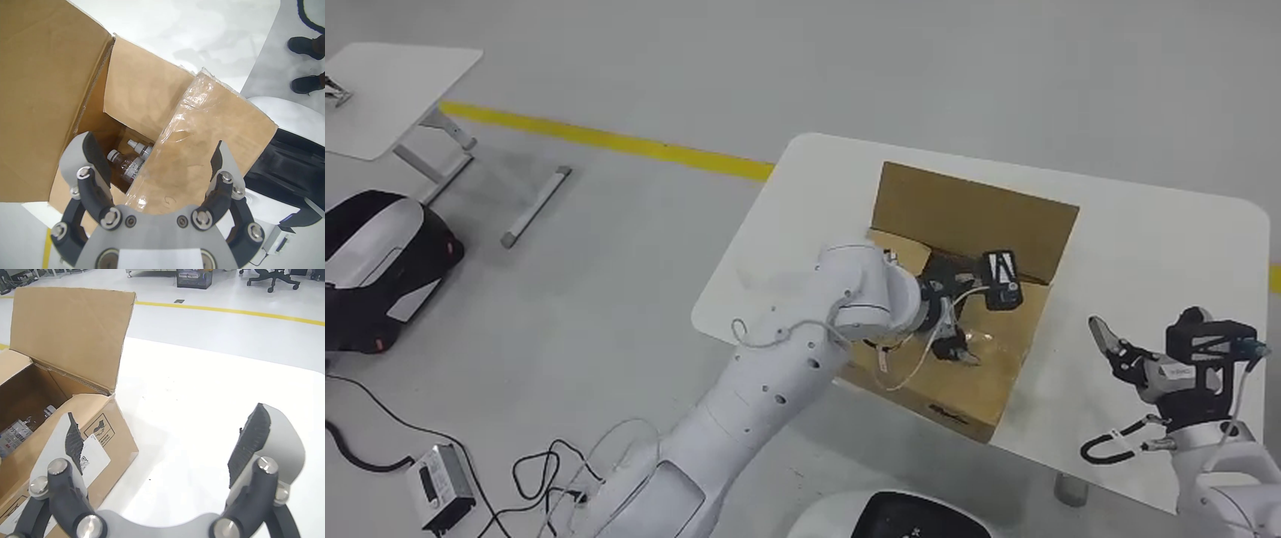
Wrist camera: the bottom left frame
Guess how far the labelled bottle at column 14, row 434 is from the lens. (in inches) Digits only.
13.2
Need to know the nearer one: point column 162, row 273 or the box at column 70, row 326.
box at column 70, row 326
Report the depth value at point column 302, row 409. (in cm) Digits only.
37.2
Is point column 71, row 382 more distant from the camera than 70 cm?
no
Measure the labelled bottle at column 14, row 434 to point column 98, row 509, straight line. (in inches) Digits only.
8.5
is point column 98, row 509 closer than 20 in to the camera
yes
